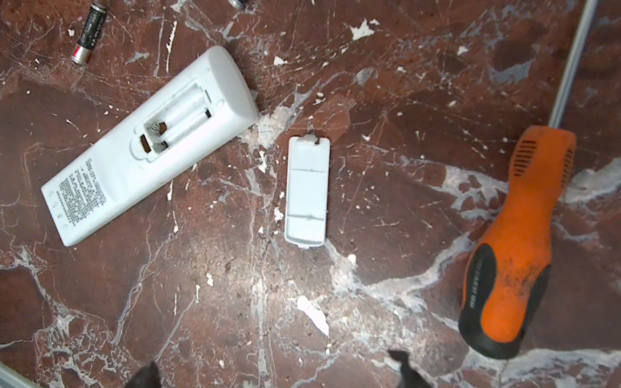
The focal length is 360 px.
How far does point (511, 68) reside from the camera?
0.187m

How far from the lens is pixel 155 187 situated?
0.774 ft

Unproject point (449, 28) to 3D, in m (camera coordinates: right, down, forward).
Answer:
(0.069, -0.079, 0.191)

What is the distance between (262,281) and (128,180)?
0.357ft

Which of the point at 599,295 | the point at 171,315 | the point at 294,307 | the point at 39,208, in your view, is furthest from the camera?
the point at 39,208

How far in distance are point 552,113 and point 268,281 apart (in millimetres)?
173

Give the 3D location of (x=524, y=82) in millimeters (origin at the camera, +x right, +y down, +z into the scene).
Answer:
(102, -51, 187)

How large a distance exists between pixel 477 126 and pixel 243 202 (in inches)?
5.47

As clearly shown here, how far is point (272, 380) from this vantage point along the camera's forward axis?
243mm

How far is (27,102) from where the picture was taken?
10.81 inches

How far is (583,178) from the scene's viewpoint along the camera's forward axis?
0.611ft

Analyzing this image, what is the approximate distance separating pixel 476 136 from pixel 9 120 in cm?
35.2

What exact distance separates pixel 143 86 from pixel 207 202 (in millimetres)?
90

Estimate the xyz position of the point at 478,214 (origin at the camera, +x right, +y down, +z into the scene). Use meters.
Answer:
(0.085, 0.009, 0.199)

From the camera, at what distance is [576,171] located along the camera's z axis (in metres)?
0.187

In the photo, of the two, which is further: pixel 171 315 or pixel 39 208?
pixel 39 208

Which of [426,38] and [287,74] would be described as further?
[287,74]

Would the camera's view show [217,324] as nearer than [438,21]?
No

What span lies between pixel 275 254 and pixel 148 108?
120 mm

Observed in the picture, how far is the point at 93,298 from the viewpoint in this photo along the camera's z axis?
0.279m

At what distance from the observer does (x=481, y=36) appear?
188 millimetres

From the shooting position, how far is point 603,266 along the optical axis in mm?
189

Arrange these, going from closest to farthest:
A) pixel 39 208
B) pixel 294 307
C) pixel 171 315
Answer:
pixel 294 307, pixel 171 315, pixel 39 208
